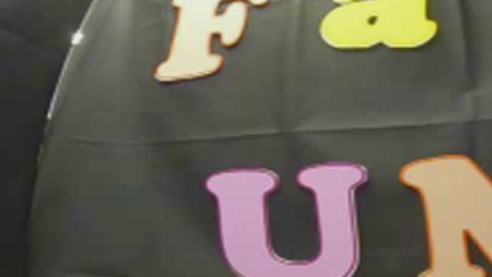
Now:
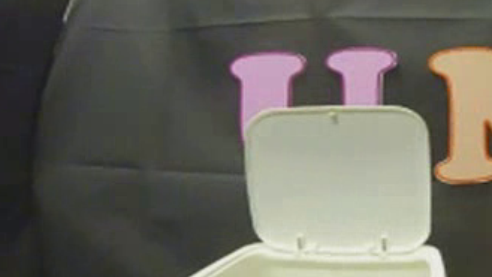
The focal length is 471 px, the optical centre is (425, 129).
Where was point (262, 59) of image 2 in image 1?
[236, 176]
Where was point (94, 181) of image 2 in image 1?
out of view
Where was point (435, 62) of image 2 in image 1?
[407, 174]
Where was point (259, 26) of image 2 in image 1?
[231, 141]
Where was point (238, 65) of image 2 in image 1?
[214, 182]
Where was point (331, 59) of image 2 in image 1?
[302, 176]
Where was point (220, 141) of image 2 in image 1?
[204, 254]
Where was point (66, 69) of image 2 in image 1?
[50, 180]
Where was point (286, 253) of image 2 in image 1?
out of view
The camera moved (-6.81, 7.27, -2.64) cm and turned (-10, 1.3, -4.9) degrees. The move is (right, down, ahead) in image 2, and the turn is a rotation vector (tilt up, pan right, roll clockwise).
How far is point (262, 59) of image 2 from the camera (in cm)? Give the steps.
In image 1: (236, 176)
Lens distortion: too large to triangulate
Depth by eye ≈ 86.2 cm
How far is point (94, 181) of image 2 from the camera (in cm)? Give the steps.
In image 1: out of view, so can't triangulate
Depth by eye ≈ 83.8 cm
